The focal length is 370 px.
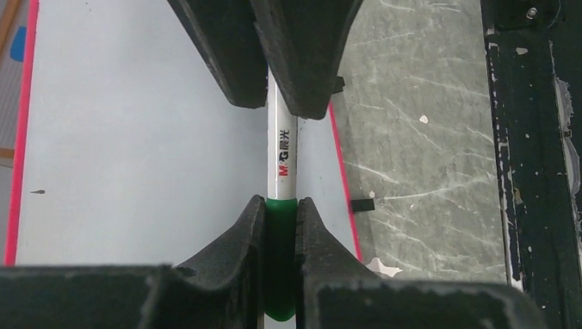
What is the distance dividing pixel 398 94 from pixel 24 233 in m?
0.390

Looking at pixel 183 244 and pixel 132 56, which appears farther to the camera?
pixel 132 56

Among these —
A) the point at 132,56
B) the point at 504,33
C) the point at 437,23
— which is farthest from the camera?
the point at 437,23

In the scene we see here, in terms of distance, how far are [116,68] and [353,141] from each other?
26.9 centimetres

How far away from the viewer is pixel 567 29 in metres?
0.394

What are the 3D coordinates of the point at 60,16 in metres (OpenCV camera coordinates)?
(-0.189, -0.122, 0.307)

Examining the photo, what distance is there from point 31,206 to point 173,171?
99 millimetres

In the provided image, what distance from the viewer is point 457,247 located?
0.386m

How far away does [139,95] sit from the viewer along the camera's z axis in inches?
12.52

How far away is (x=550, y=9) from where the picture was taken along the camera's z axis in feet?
1.319

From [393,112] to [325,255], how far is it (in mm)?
386

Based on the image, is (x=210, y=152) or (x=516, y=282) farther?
(x=516, y=282)

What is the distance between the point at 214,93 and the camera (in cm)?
35.9

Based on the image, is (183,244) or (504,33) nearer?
(183,244)

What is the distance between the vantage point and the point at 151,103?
322 millimetres

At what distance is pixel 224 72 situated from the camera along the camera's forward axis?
11.5cm

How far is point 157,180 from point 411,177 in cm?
27.2

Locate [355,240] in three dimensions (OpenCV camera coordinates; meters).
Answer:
(0.069, 0.081, 0.397)

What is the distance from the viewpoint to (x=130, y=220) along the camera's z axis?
11.13 inches

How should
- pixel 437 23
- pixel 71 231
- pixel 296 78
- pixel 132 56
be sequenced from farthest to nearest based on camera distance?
pixel 437 23 > pixel 132 56 > pixel 71 231 > pixel 296 78

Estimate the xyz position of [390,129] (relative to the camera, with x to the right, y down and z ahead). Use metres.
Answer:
(0.120, -0.042, 0.442)

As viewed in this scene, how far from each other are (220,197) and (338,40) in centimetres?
24.5

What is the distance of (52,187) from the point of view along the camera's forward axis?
0.867 ft
